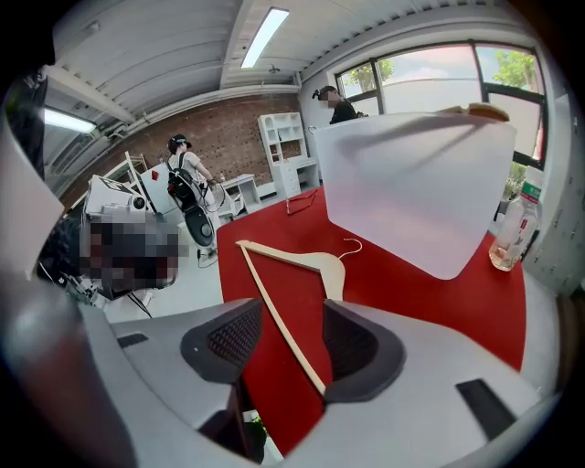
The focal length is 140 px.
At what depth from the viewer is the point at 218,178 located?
8.702ft

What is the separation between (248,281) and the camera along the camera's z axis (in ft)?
0.846

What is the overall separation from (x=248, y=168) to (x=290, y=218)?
2975 mm

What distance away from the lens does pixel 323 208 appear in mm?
452

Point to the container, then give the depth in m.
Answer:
(420,192), 0.149 m

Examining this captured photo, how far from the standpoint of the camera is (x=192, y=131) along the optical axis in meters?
2.022

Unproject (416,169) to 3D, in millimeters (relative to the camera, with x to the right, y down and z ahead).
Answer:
(158, -81, 139)

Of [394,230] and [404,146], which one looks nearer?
[404,146]

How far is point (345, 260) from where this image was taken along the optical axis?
253 mm

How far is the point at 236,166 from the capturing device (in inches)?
107.75

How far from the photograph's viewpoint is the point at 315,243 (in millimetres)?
314

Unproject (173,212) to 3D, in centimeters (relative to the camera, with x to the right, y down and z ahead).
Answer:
(-212.9, -33.5, 196.3)

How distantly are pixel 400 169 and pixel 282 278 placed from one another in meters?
0.260

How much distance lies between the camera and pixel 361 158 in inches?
8.13

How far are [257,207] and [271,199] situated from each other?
523mm

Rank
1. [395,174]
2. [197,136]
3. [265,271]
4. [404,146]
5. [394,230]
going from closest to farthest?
[404,146]
[395,174]
[394,230]
[265,271]
[197,136]

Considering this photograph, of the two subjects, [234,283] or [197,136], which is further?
[197,136]

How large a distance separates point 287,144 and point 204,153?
184.8 centimetres
